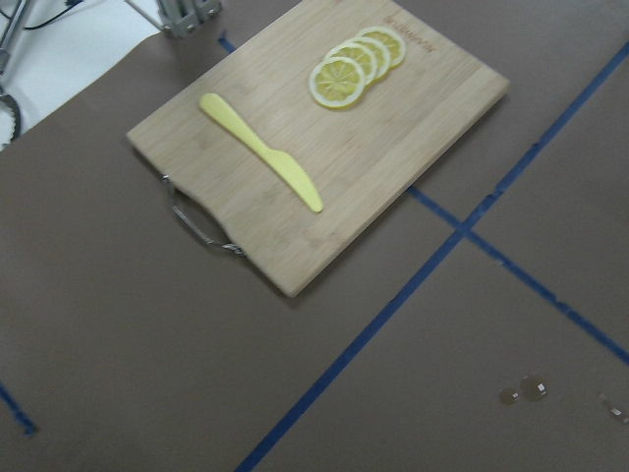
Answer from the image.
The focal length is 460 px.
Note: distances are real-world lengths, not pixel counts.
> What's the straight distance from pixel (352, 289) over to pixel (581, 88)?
approx. 346 mm
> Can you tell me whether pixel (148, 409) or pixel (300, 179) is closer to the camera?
pixel (148, 409)
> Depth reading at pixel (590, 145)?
approx. 475 mm
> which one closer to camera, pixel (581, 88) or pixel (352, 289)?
pixel (352, 289)
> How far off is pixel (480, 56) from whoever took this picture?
approx. 517 mm
